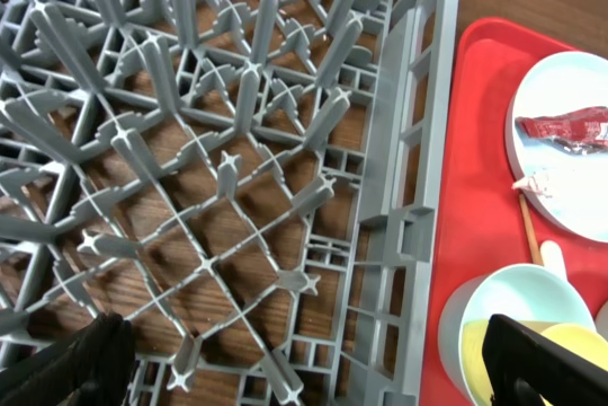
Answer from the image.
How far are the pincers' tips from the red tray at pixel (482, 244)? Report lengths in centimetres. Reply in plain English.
The red tray at pixel (482, 244) lies roughly 26.6 cm from the fingertips.
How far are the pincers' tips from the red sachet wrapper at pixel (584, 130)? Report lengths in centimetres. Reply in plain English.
The red sachet wrapper at pixel (584, 130) lies roughly 37.2 cm from the fingertips.
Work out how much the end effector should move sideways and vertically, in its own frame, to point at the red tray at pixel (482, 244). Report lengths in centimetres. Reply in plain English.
In gripper coordinates, pointing the fingers straight at the red tray at pixel (482, 244) calls for a shift of 15.0 cm right and 9.7 cm down.
